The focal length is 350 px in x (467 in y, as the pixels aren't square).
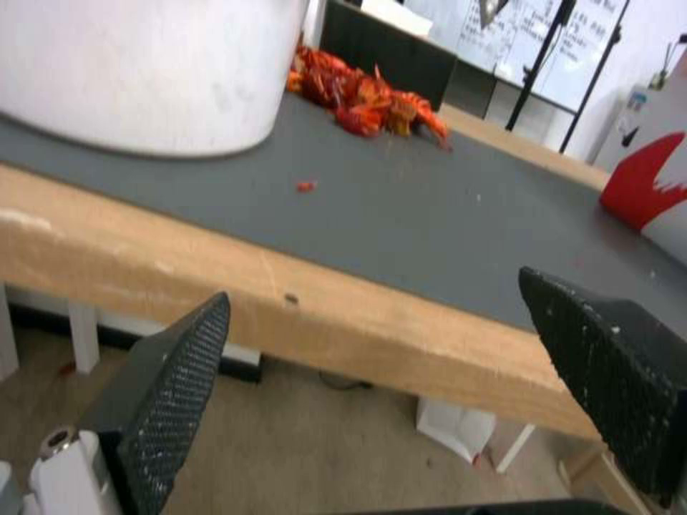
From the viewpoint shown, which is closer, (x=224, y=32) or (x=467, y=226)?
(x=224, y=32)

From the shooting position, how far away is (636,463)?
0.072m

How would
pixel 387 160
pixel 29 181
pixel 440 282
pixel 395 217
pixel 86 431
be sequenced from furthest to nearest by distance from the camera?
pixel 387 160 → pixel 395 217 → pixel 440 282 → pixel 29 181 → pixel 86 431

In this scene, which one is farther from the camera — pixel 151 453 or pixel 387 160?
pixel 387 160

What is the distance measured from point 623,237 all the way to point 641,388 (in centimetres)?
42.7

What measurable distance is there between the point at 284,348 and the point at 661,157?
0.507 metres

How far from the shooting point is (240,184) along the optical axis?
0.643 ft

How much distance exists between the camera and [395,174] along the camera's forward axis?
29.3 cm

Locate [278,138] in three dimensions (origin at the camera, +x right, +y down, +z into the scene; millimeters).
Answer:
(-50, -69, 264)

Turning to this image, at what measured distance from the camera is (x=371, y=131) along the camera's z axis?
33.9cm

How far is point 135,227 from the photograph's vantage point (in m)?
0.146

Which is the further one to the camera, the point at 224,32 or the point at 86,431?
the point at 224,32

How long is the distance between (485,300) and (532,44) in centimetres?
264.5

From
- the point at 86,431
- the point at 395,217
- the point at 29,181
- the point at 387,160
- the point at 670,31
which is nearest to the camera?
the point at 86,431

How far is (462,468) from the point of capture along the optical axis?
3.605ft

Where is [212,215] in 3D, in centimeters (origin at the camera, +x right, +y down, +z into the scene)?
(-6.3, -1.6, 16.7)

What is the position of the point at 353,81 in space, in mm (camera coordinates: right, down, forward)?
(11, -156, 407)

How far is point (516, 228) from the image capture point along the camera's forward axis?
0.971 ft

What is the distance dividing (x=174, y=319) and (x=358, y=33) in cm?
51.0

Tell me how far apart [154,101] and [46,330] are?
44.62 inches

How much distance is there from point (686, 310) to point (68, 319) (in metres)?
1.278

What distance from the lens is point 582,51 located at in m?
2.328

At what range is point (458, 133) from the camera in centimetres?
53.1
